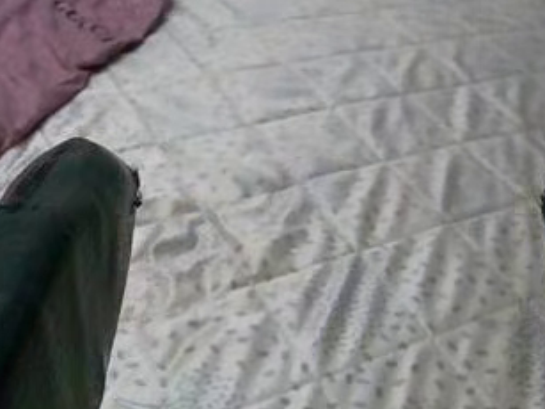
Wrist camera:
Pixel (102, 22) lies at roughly 81 cm from the camera.
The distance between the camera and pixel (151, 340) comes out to 51 cm.
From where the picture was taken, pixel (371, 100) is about 77 cm away.
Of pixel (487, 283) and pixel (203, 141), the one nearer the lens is pixel (487, 283).
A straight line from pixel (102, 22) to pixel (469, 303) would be 50 cm long.
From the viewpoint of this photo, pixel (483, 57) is 87 cm away.
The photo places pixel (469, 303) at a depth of 57 cm.
